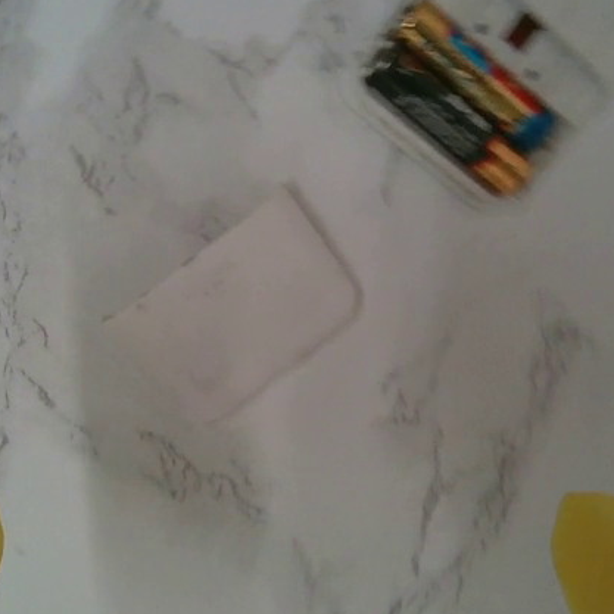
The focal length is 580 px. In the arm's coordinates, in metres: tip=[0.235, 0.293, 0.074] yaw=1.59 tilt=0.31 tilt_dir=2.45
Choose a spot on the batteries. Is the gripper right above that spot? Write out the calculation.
Batteries: at (458, 92)
Going straight down, the gripper lands at: (232, 392)
Offset right in the picture ≈ 0.050 m
Offset up in the picture ≈ 0.073 m
Picture right, in the arm's axes = (cos(yaw), sin(yaw)) = (cos(1.59), sin(1.59)) = (-0.019, 1.000)
Picture up, in the arm's axes = (-sin(yaw), cos(yaw)) = (-1.000, -0.019)
Move = offset right · picture right + offset up · picture up = 0.050 · (-0.019, 1.000) + 0.073 · (-1.000, -0.019) = (-0.074, 0.049) m
New position = tip + move = (0.235, 0.293) + (-0.074, 0.049) = (0.161, 0.342) m
Distance to move = √((-0.074)² + 0.049²) = 0.089 m
Lined up (within 0.02 m)? 0.089 ≥ 0.02, so no
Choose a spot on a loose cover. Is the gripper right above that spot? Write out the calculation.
Loose cover: at (230, 305)
Going straight down, the gripper lands at: (232, 392)
Offset right in the picture ≈ 0.000 m
Offset up in the picture ≈ 0.023 m
Picture right, in the arm's axes = (cos(yaw), sin(yaw)) = (cos(1.59), sin(1.59)) = (-0.019, 1.000)
Picture up, in the arm's axes = (-sin(yaw), cos(yaw)) = (-1.000, -0.019)
Move = offset right · picture right + offset up · picture up = 0.000 · (-0.019, 1.000) + 0.023 · (-1.000, -0.019) = (-0.023, 0.000) m
New position = tip + move = (0.235, 0.293) + (-0.023, 0.000) = (0.212, 0.293) m
Distance to move = √((-0.023)² + 0.000²) = 0.023 m
Lined up (within 0.02 m)? 0.023 ≥ 0.02, so no
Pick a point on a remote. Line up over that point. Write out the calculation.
Remote: at (569, 3)
Going straight down, the gripper lands at: (232, 392)
Offset right in the picture ≈ 0.077 m
Offset up in the picture ≈ 0.095 m
Picture right, in the arm's axes = (cos(yaw), sin(yaw)) = (cos(1.59), sin(1.59)) = (-0.019, 1.000)
Picture up, in the arm's axes = (-sin(yaw), cos(yaw)) = (-1.000, -0.019)
Move = offset right · picture right + offset up · picture up = 0.077 · (-0.019, 1.000) + 0.095 · (-1.000, -0.019) = (-0.096, 0.075) m
New position = tip + move = (0.235, 0.293) + (-0.096, 0.075) = (0.139, 0.368) m
Distance to move = √((-0.096)² + 0.075²) = 0.122 m
Lined up before moving (within 0.02 m)? 0.122 ≥ 0.02, so no
